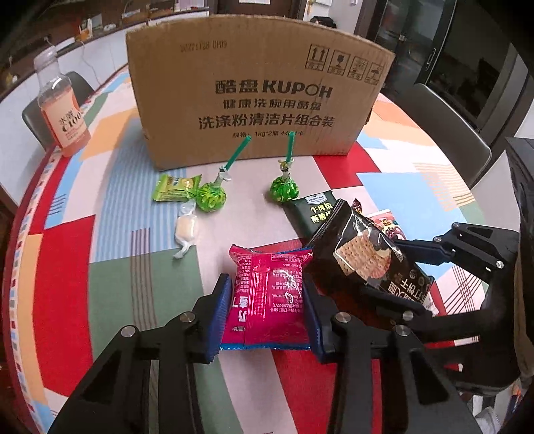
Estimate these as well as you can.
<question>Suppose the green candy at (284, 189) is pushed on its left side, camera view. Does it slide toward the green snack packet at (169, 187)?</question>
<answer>no</answer>
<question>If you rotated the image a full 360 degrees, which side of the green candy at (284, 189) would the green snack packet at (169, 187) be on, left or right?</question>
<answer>left</answer>
